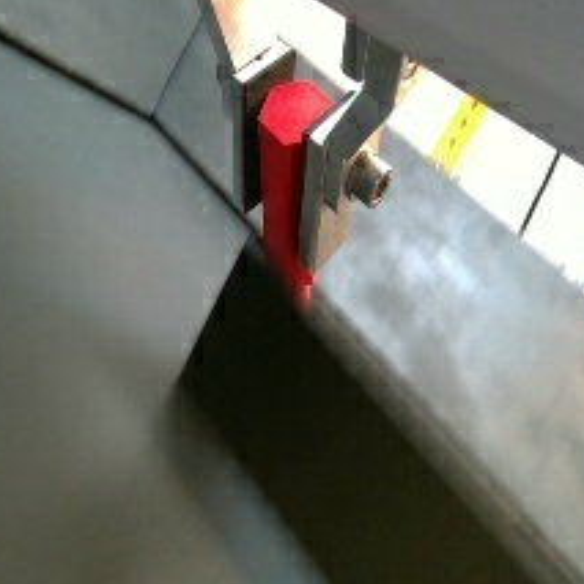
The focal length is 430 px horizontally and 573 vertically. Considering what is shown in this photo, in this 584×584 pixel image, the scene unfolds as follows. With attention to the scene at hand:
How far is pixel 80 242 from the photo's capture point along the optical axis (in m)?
0.18

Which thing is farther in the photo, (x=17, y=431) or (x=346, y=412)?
(x=346, y=412)

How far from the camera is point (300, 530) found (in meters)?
0.14

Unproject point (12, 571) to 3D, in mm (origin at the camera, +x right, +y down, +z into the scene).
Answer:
(-51, 39, 74)

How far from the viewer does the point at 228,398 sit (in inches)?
5.73

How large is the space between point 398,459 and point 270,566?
4.3cm

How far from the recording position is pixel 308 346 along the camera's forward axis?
0.441 ft

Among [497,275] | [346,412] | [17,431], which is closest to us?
[17,431]

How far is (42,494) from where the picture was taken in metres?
0.09

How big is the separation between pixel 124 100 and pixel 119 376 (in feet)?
1.11

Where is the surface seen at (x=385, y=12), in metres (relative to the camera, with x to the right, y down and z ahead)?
(0.015, -0.033, 0.069)

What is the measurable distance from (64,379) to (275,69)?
93 mm

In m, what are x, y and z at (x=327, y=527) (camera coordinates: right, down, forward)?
(0.011, 0.054, 0.131)

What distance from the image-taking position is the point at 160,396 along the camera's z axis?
5.53 inches

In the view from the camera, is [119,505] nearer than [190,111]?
Yes

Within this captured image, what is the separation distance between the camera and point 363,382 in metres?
0.13

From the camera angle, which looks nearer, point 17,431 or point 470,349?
point 17,431

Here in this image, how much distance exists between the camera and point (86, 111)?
1.062 ft

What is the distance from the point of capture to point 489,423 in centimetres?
34.4

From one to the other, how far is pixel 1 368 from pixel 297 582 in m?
0.09

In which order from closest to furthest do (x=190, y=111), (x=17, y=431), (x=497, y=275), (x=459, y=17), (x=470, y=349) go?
(x=459, y=17) < (x=17, y=431) < (x=470, y=349) < (x=497, y=275) < (x=190, y=111)

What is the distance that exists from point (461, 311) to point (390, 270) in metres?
0.07

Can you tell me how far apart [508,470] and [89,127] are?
0.36m
